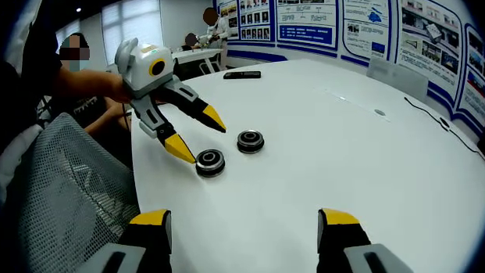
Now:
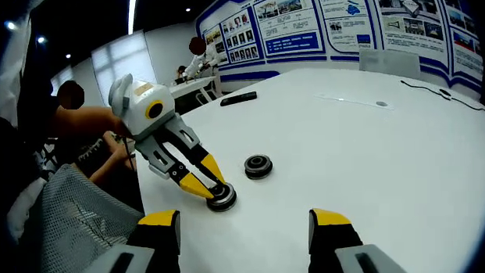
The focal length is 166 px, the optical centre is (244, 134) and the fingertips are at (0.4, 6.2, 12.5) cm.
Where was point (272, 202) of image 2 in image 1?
[259, 177]
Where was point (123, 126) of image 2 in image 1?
[124, 84]
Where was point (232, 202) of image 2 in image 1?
[220, 170]
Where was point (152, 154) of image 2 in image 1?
[145, 112]
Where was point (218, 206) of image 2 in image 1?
[204, 171]
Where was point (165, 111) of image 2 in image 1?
[166, 71]
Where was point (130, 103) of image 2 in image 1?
[135, 59]
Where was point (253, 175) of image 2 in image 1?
[244, 149]
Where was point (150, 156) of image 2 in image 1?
[142, 113]
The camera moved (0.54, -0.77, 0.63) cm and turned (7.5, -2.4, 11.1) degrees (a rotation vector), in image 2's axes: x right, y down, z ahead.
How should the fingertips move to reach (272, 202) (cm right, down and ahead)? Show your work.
Match in image 1: (259, 177)
Lens distortion: small
Without the rotation = (259, 177) rotated by (-7.5, 2.4, -11.1) degrees = (277, 197)
Parallax in x = 277 − 272 = 5 px, too small to triangulate
Depth ≈ 20.4 cm
Right of the camera ≈ 3.8 cm
Down from the camera ≈ 8.9 cm
From the fingertips = (right, down, depth) − fingertips = (3.8, 8.9, 20.4) − (0.4, 6.2, 12.5) = (3.4, 2.7, 7.9) cm
Between the fingers? no
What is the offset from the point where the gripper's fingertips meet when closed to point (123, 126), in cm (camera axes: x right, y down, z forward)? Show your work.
Match in image 1: (124, 84)
Lens distortion: too large to triangulate
Depth ≈ 20.3 cm
Right of the camera ≈ -18.5 cm
Down from the camera ≈ -1.2 cm
From the fingertips = (right, down, depth) − fingertips = (-18.5, -1.2, 20.3) − (0.4, 6.2, 12.5) = (-18.9, -7.4, 7.8) cm
Between the fingers? no
